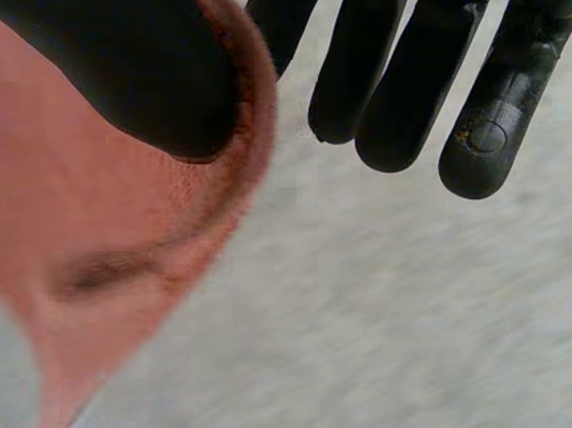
What is the depth value of the point at [429, 302] in millimetres? approximately 553 millimeters
Estimate the distance between the camera and the point at [446, 378]. In millimetres, please. approximately 544 millimeters
Distance of the point at [446, 378] relative to the point at [429, 302] in millimetres? approximately 79 millimeters
Report the point-to-point distance between the point at [417, 254] and the point at [504, 241]. In millimetres, please. approximately 95 millimeters
Tell me the distance from the viewpoint to the point at [495, 243]. In millimetres, please. approximately 552 millimeters
please estimate depth for the point at [519, 406]
In millimetres, please. approximately 535 millimeters
Looking at this photo, what's the depth of the point at [504, 241] in millimetres? approximately 551 millimeters
